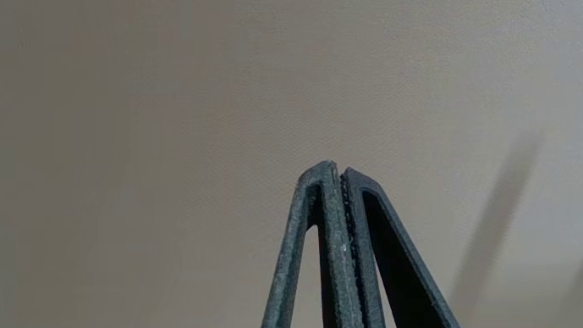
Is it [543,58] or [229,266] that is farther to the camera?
[229,266]

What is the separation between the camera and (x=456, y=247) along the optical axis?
516mm

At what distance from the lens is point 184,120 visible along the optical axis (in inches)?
16.80

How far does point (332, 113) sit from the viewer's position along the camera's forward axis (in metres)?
0.426

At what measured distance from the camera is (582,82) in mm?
415

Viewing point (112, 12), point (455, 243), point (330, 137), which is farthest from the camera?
point (455, 243)

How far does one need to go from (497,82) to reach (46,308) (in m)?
0.477

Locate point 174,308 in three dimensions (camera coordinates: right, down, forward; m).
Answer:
(-0.122, 0.151, 0.563)

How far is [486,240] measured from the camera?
51.2 cm

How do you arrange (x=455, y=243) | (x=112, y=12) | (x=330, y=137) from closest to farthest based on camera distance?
(x=112, y=12) → (x=330, y=137) → (x=455, y=243)

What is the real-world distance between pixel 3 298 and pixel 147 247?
0.174 meters

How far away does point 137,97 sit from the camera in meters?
0.414

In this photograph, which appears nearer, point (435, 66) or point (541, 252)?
point (435, 66)

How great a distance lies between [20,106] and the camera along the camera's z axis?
1.361 feet

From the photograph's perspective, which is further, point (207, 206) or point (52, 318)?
point (52, 318)

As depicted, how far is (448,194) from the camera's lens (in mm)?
476

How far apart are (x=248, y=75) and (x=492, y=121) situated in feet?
0.629

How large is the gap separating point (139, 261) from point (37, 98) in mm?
181

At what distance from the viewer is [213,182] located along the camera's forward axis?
463 millimetres

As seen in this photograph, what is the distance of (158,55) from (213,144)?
0.083m

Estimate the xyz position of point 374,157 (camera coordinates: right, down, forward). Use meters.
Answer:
(0.067, -0.005, 0.452)

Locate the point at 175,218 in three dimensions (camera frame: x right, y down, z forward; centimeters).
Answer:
(-10.3, 4.8, 48.6)

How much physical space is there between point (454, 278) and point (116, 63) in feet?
1.213
